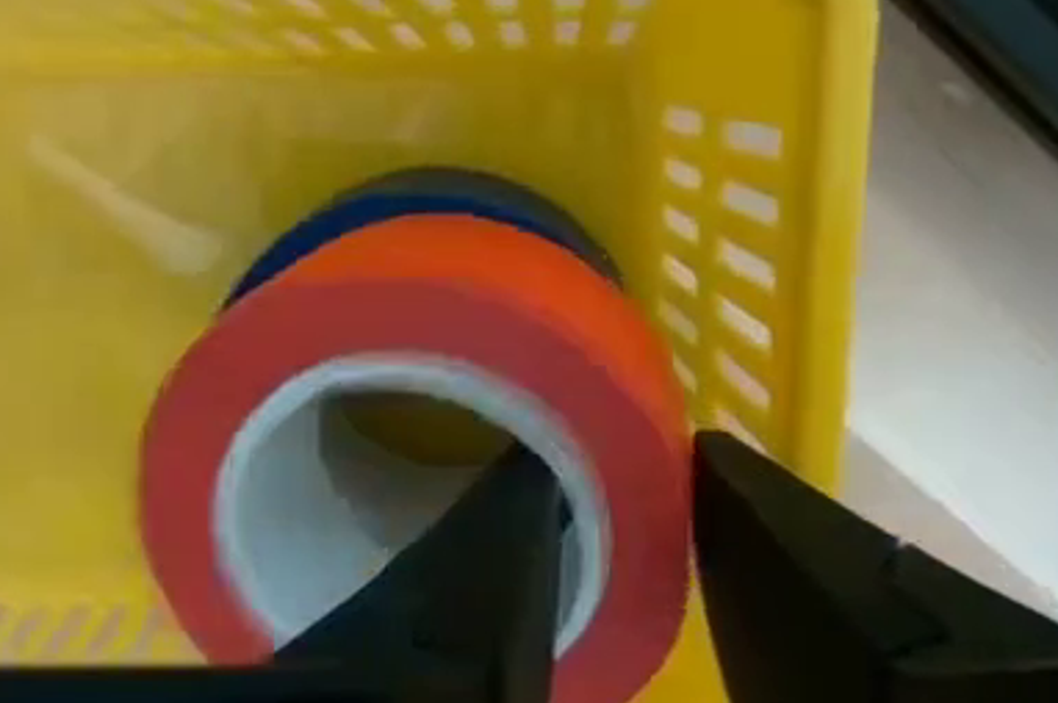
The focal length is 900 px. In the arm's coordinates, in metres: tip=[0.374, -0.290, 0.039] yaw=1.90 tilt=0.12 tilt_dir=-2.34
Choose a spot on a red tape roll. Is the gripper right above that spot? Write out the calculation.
Red tape roll: at (510, 305)
Spot straight below the gripper: (645, 483)
Offset right in the image: about -0.013 m
Offset up in the image: about 0.026 m
Image right, in the arm's axes = (cos(yaw), sin(yaw)) = (cos(1.90), sin(1.90)) = (-0.323, 0.946)
Image up, in the arm's axes = (-sin(yaw), cos(yaw)) = (-0.946, -0.323)
Move = offset right * image right + offset up * image up = -0.013 * (-0.323, 0.946) + 0.026 * (-0.946, -0.323) = (-0.020, -0.021) m
New position = tip + move = (0.374, -0.290) + (-0.020, -0.021) = (0.354, -0.311) m
Length of the move = sqrt((-0.020)^2 + (-0.021)^2) = 0.029 m
Lined up (within 0.02 m)? 0.029 >= 0.02, so no
